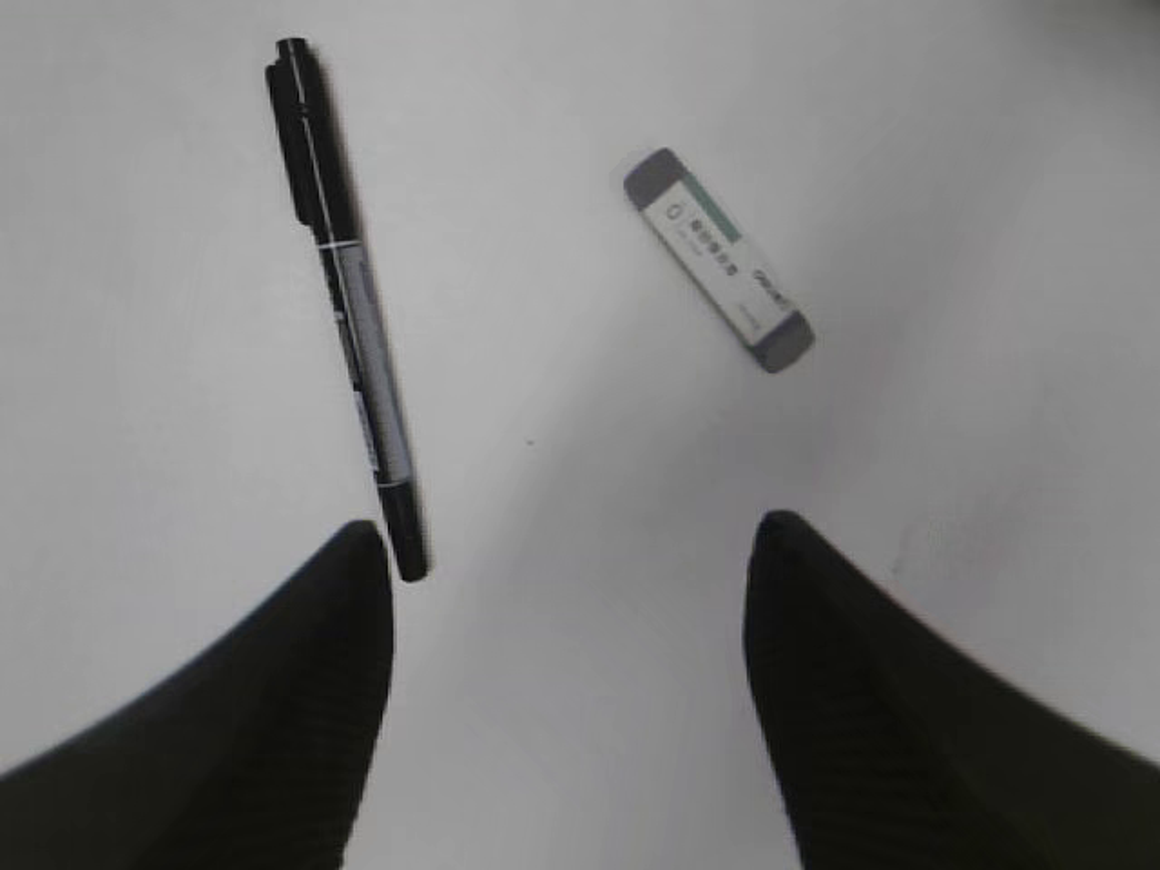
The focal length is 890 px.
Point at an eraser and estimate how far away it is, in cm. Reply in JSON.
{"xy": [707, 243], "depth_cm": 22.2}
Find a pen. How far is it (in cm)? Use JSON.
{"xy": [323, 207], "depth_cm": 21.8}
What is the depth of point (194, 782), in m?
0.07
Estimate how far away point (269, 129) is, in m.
0.22
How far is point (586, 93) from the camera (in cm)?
22.4
